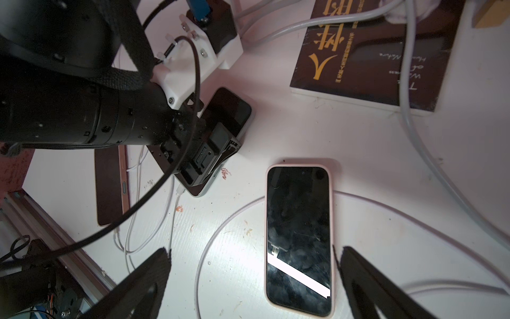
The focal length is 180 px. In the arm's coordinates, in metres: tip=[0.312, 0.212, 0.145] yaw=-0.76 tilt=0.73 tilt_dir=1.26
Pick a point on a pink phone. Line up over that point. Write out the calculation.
Pink phone: at (300, 235)
Going straight down, the gripper lands at: (290, 222)
Offset right in the picture: about 0.011 m
Offset up in the picture: about -0.012 m
Picture right, in the arm's axes = (cos(yaw), sin(yaw)) = (cos(-0.76), sin(-0.76)) = (0.725, -0.689)
Picture up, in the arm's axes = (-sin(yaw), cos(yaw)) = (0.689, 0.725)
Move = offset right * picture right + offset up * picture up = 0.011 * (0.725, -0.689) + (-0.012) * (0.689, 0.725) = (0.000, -0.016) m
Goal = tip + move = (0.312, 0.212) + (0.000, -0.016) = (0.312, 0.196) m
Distance to move = sqrt(0.000^2 + (-0.016)^2) = 0.016 m
Lined up before the move (within 0.02 m)? 0.016 < 0.02, so yes
